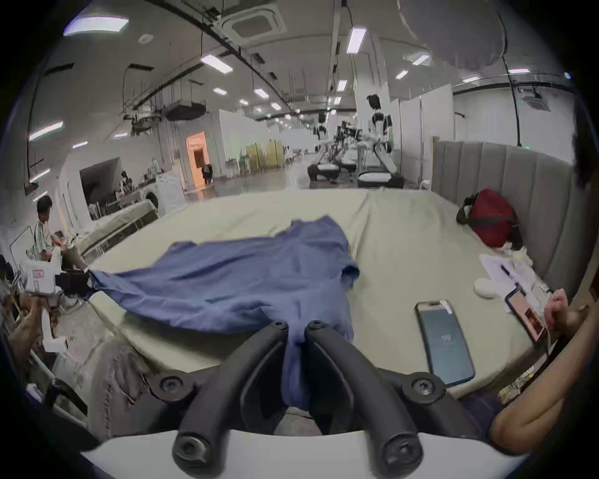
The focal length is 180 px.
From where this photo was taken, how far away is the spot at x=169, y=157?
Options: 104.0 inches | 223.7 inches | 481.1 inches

223.7 inches

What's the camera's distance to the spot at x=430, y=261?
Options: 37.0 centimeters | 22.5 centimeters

37.0 centimeters

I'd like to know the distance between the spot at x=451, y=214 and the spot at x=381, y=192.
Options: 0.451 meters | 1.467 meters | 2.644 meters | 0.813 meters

0.451 meters

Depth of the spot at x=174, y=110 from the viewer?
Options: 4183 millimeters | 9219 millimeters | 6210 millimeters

4183 millimeters

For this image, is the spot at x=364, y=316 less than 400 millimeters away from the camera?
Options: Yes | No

Yes

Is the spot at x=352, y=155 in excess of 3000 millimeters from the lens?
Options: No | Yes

Yes

